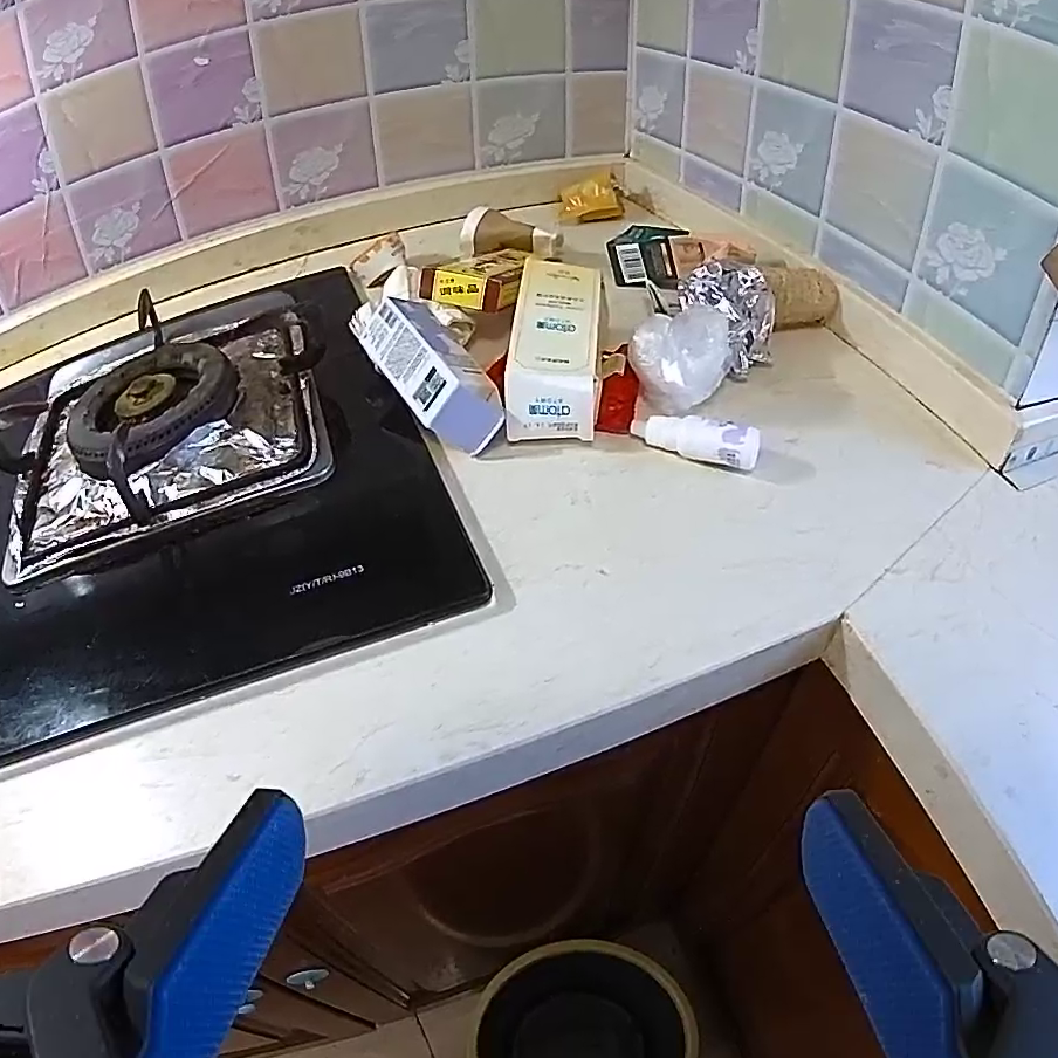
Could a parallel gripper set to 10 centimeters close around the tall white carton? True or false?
true
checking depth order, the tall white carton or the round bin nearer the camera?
the tall white carton
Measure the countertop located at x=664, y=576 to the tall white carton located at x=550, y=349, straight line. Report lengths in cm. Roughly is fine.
15 centimeters
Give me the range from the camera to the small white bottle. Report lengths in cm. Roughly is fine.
38 centimeters
